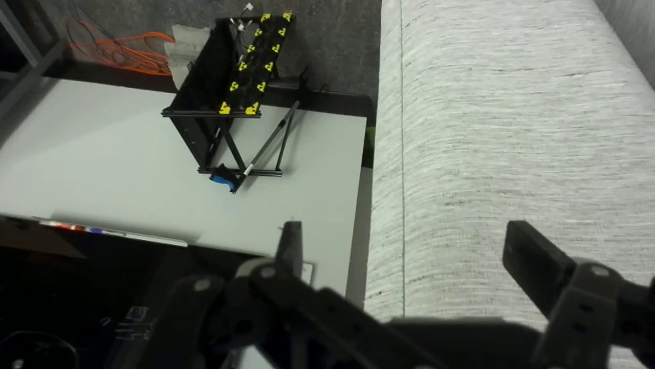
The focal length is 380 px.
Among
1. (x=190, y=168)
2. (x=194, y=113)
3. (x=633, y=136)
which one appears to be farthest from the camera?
(x=190, y=168)

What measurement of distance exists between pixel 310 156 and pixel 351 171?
0.678ft

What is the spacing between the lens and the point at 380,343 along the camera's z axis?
78 millimetres

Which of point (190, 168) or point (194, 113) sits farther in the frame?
point (190, 168)

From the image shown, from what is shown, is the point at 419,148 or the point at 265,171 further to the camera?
the point at 265,171

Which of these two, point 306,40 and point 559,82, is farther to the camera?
point 306,40

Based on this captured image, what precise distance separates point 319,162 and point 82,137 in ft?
3.519

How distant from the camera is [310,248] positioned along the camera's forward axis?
5.060 feet

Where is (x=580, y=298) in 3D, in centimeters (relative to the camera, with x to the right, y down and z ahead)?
(6.3, 2.8, 9.5)

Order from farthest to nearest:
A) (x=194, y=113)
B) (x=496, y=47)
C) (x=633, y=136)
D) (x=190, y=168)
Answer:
1. (x=190, y=168)
2. (x=194, y=113)
3. (x=496, y=47)
4. (x=633, y=136)

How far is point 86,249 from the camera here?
1.458 metres

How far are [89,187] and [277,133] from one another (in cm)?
82.7

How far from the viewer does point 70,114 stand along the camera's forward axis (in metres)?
1.758

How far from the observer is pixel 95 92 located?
5.999 feet

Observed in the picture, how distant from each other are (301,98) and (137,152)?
31.57 inches

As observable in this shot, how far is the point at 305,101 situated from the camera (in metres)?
1.889

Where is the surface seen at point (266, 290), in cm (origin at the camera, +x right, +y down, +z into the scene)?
(-1.8, 3.0, 10.7)

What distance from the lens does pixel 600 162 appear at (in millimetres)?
271

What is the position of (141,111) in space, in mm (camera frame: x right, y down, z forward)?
(-895, -351, 1789)

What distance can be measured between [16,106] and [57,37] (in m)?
0.411

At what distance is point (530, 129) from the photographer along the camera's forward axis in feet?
0.959

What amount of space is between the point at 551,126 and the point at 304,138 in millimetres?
1548

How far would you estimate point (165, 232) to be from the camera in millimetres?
1516
